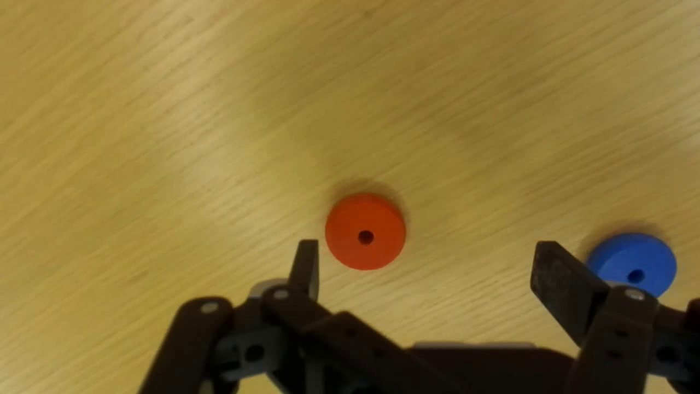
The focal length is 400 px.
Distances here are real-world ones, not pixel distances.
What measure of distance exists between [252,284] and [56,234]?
0.098m

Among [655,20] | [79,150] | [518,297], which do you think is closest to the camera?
[655,20]

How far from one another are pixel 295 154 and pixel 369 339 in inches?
4.24

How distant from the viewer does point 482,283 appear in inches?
7.99

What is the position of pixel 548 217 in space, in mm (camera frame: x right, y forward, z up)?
(93, 189, -8)

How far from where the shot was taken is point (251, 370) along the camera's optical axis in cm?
11.5

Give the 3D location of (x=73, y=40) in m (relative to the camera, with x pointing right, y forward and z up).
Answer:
(-0.112, 0.162, 0.064)

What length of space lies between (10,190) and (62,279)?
0.050 meters

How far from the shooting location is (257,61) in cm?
16.4

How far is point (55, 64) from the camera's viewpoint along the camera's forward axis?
0.165 m

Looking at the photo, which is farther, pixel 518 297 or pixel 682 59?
pixel 518 297

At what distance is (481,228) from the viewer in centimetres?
19.2

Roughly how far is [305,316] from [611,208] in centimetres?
15.9

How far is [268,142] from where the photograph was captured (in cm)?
17.7

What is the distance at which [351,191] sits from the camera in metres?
0.185

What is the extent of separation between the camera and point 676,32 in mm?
158

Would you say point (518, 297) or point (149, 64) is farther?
point (518, 297)
